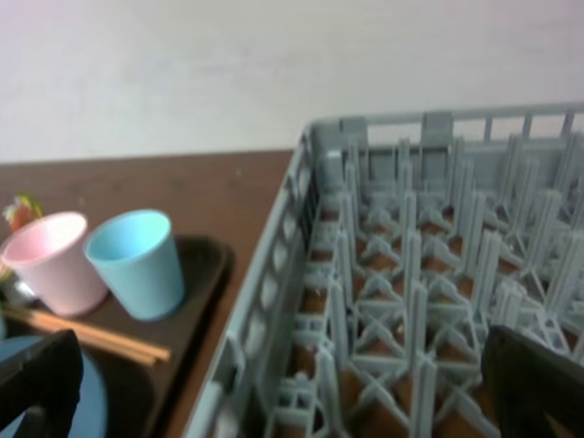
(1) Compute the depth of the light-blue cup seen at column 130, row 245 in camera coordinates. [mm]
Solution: Roughly 382 millimeters from the viewpoint.
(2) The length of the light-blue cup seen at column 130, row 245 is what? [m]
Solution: That's around 0.105 meters.
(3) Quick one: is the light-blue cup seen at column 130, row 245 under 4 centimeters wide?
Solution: no
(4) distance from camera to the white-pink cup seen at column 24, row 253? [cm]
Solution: The camera is 37.8 centimeters from the white-pink cup seen at column 24, row 253.
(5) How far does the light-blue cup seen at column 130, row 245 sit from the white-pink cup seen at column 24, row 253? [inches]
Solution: Estimated: 4.0 inches.
